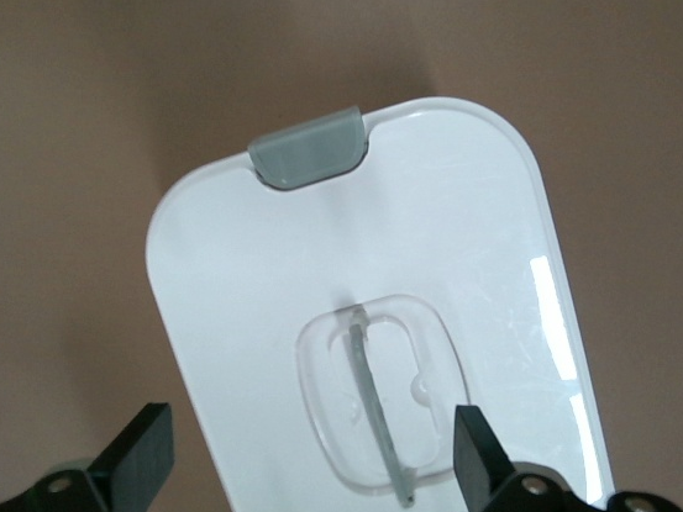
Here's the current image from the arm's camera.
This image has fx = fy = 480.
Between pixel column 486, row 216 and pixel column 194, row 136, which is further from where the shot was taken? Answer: pixel column 194, row 136
